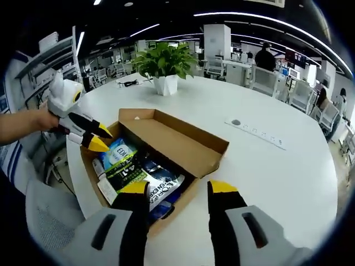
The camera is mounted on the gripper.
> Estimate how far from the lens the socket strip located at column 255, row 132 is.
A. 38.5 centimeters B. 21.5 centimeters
A
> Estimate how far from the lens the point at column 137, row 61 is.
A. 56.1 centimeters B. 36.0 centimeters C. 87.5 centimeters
A
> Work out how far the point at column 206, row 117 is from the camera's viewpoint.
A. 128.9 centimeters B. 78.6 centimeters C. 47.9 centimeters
C
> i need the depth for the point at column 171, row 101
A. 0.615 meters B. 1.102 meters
A
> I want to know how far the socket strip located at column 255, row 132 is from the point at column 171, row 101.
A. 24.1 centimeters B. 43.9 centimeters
B
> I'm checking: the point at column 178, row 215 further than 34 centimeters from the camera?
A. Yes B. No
B
